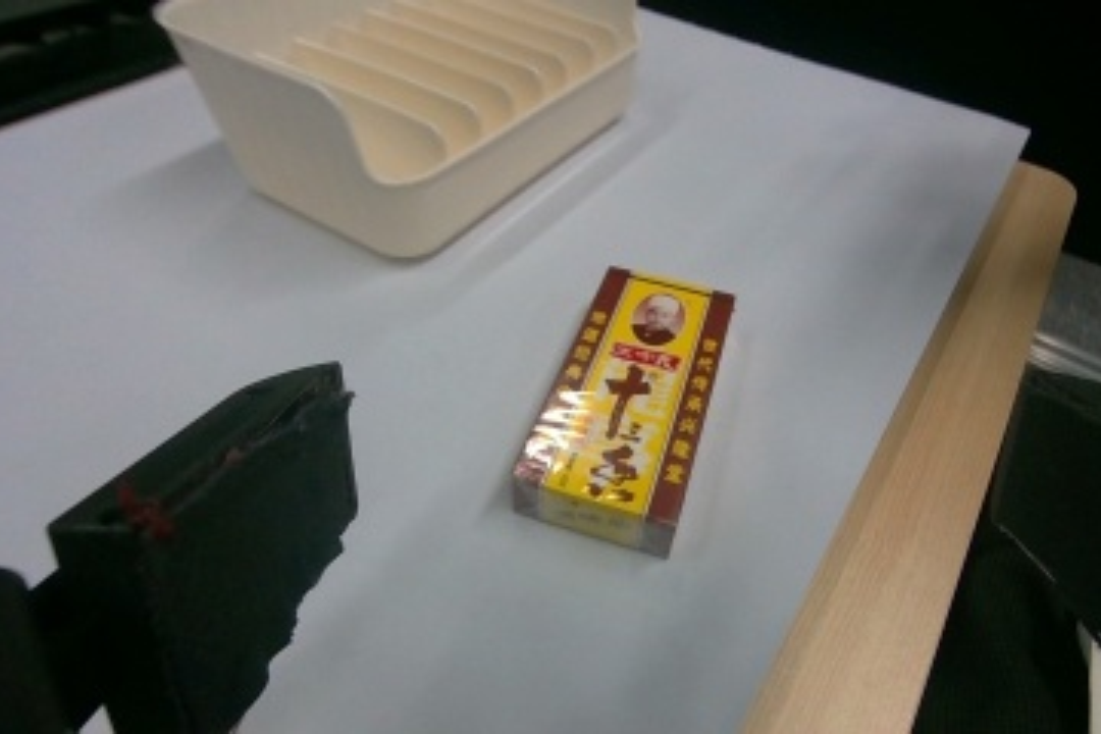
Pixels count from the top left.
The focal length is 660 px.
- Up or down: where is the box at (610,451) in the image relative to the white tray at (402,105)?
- Down
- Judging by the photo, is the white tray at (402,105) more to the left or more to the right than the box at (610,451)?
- Left
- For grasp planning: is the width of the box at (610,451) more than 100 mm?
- No
